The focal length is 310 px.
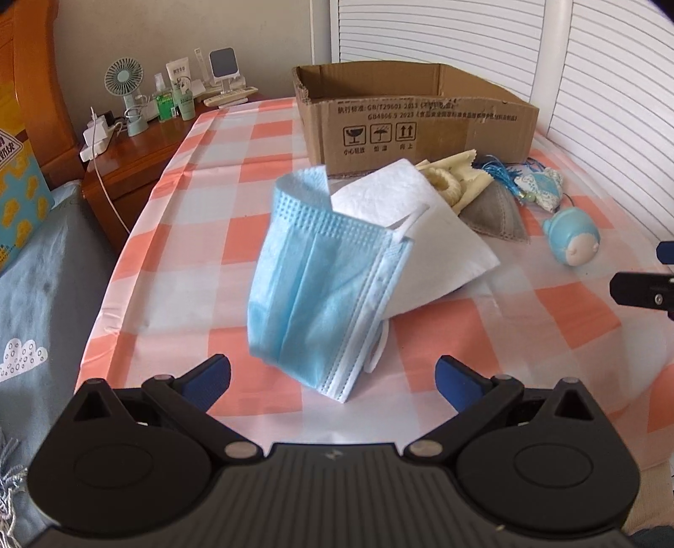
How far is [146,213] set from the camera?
0.906 ft

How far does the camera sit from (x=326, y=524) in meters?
0.040

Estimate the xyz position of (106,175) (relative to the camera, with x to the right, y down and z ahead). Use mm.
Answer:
(-450, -216, 478)

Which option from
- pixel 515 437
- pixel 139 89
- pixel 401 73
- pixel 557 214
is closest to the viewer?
pixel 515 437

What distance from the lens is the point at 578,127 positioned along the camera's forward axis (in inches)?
13.83

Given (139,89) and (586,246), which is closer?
(586,246)

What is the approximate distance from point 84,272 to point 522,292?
0.613m

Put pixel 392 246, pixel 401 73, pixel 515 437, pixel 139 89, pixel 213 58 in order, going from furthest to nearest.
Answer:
pixel 139 89
pixel 213 58
pixel 401 73
pixel 392 246
pixel 515 437

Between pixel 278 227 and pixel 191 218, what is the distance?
17.4 centimetres

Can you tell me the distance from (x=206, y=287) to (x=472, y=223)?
20.6cm

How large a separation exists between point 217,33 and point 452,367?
3.449 feet

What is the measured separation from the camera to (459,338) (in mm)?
171

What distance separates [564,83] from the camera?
32.8cm

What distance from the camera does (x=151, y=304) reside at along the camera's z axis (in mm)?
198

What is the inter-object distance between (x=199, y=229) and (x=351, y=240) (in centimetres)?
17.3

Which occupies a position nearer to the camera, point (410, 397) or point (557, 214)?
point (410, 397)

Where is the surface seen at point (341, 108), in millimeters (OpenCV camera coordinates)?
(8, -145, 231)

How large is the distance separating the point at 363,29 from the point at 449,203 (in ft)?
2.771

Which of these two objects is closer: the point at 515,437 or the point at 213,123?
the point at 515,437

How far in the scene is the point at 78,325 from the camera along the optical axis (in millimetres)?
351

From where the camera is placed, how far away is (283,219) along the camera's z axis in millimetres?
122

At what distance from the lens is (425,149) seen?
10.81 inches

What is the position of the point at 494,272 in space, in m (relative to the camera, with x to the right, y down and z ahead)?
(0.115, -0.008, 0.203)
